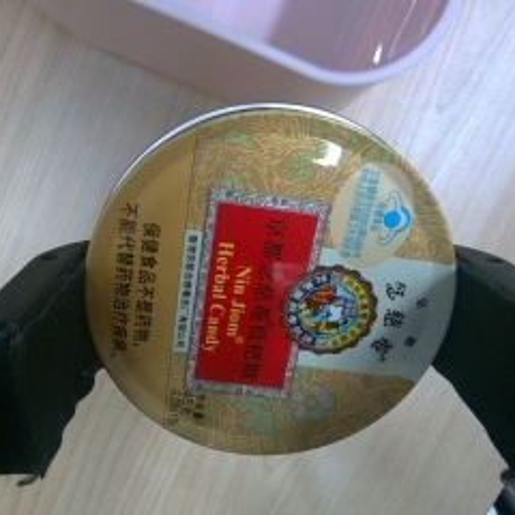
[INFO] viewer distance to the round gold candy tin near <269, 284>: 0.09 m
[INFO] true width of the round gold candy tin near <269, 284>: 0.07 m
[INFO] the red label near <262, 239> depth (from camera): 0.08 m
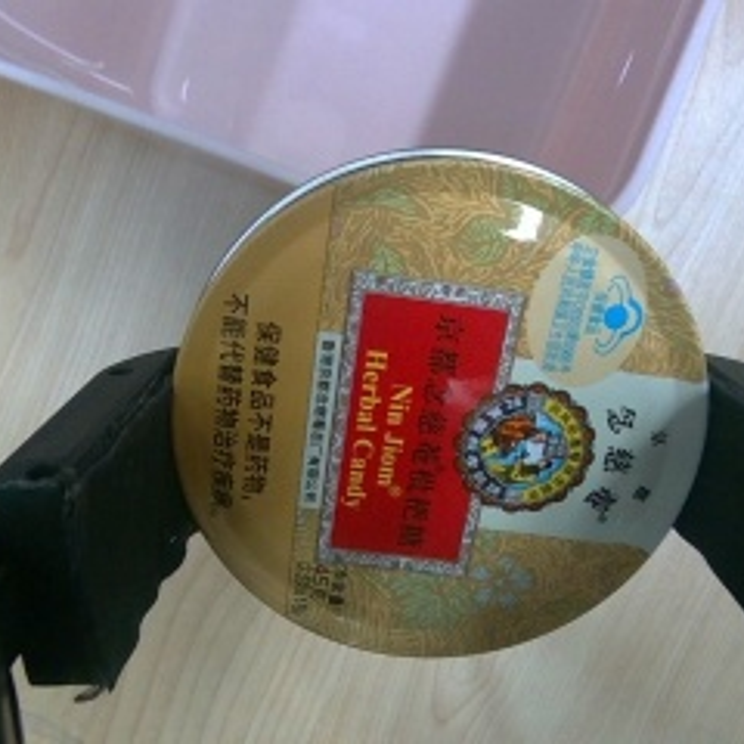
[INFO] viewer distance to the red label near <429, 345>: 0.08 m
[INFO] the round gold candy tin near <438, 401> depth (from camera): 0.08 m
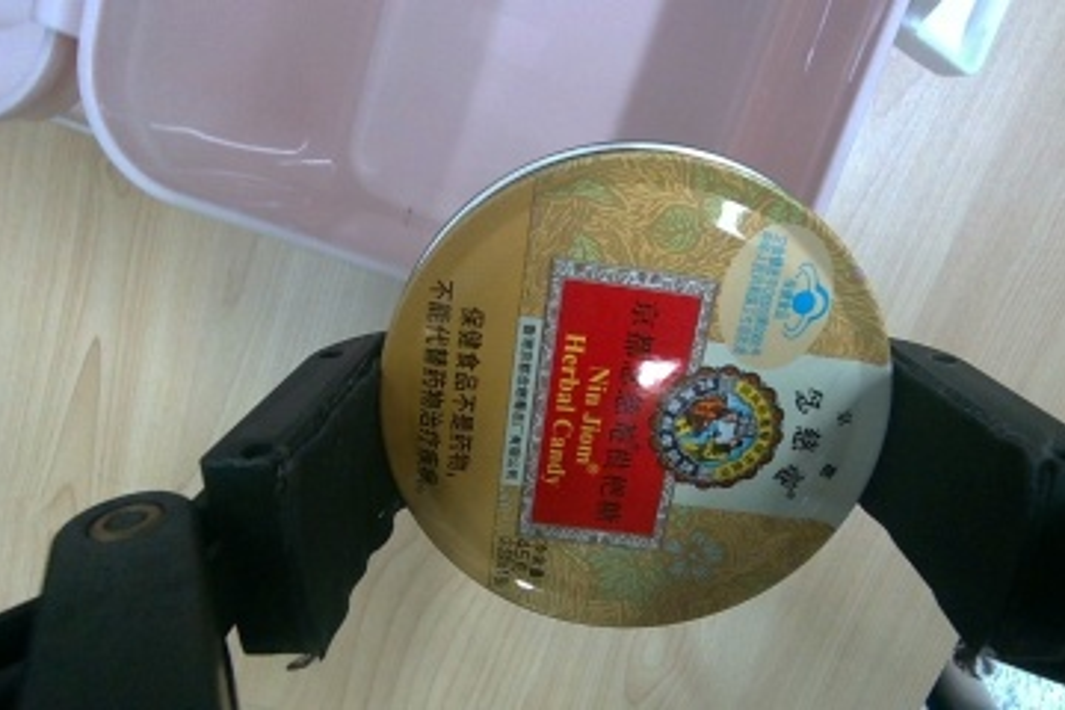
[INFO] viewer distance to the red label near <625, 332>: 0.08 m
[INFO] the round gold candy tin near <634, 377> depth (from camera): 0.08 m
